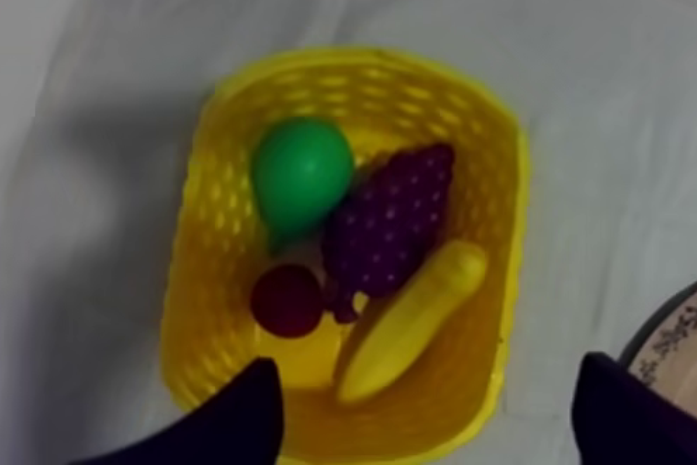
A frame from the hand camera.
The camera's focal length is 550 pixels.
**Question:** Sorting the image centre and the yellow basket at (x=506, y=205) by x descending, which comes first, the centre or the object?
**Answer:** the object

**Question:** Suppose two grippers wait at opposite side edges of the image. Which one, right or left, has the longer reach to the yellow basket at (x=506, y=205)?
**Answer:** left

